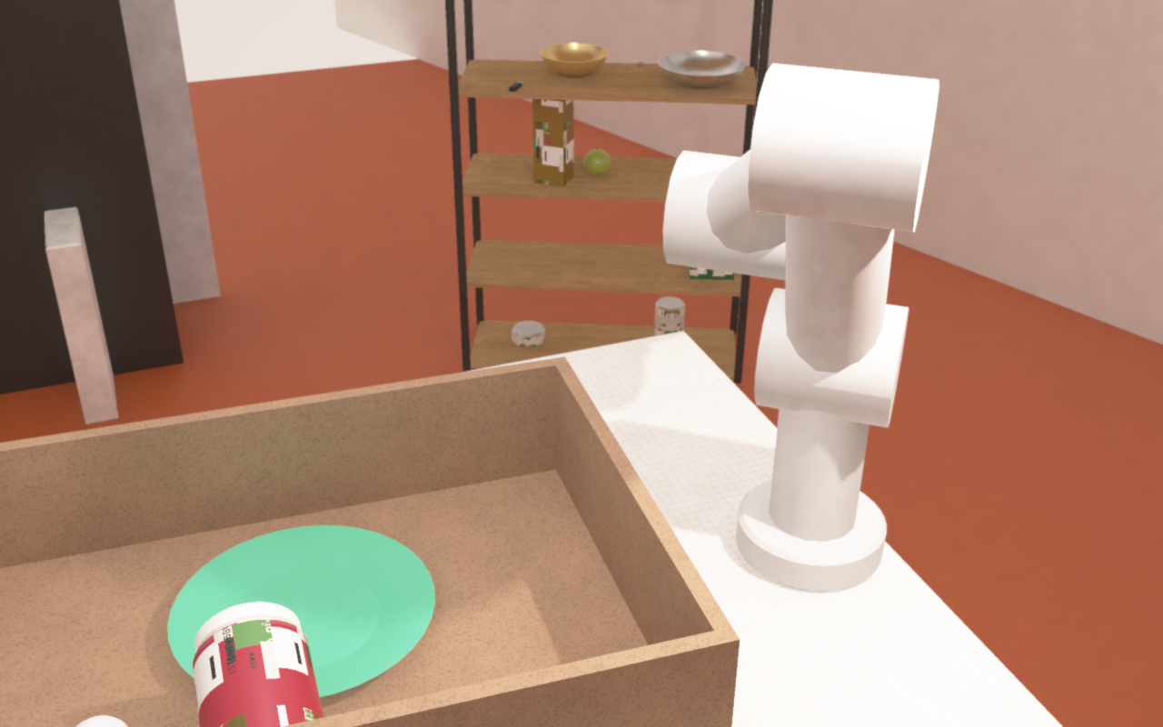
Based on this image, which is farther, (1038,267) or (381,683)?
(1038,267)

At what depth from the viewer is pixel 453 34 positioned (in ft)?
8.57

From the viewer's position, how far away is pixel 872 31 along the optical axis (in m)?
3.52

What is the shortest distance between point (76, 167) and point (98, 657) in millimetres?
2018

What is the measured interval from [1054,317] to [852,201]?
2.73 meters

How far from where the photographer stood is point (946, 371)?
3046 millimetres

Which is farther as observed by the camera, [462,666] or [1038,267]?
[1038,267]

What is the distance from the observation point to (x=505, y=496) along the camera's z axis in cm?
116.9

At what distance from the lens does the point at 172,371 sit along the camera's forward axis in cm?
302.3

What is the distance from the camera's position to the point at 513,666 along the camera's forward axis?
3.198ft

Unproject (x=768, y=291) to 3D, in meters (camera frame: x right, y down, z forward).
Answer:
(0.513, -0.199, 3.417)

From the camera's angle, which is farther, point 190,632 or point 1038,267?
point 1038,267

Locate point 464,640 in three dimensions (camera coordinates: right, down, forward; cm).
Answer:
(-9.4, 22.3, 100.0)

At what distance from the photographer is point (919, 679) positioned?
38.18 inches

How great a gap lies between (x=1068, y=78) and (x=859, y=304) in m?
2.54

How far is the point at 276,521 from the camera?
113.4cm

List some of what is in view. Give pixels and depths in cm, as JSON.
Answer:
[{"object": "plate", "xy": [331, 594], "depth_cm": 104.1}]

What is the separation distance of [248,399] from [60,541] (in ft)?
6.12
